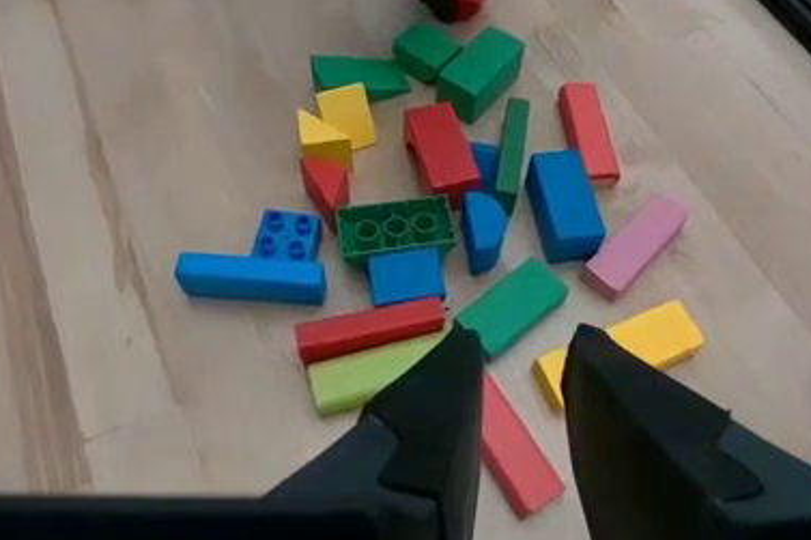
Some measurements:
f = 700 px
<question>Grasp planning: width of the stray blue block seen at <562, 199>? Report lengths in cm. Round it.</question>
<answer>Somewhere near 4 cm.</answer>
<question>I'm curious how long the stray blue block seen at <562, 199> is. Report lengths in cm. Round it.</question>
<answer>Approximately 7 cm.</answer>
<question>Not the pixel distance, the real one: how far is the stray blue block seen at <562, 199> from the long green block seen at <353, 377>? Report lengths in cm. Round it.</question>
<answer>That's roughly 15 cm.</answer>
<question>What distance separates the long green block seen at <353, 377> from the camera? Report lengths in cm. Round it.</question>
<answer>Estimated at 35 cm.</answer>
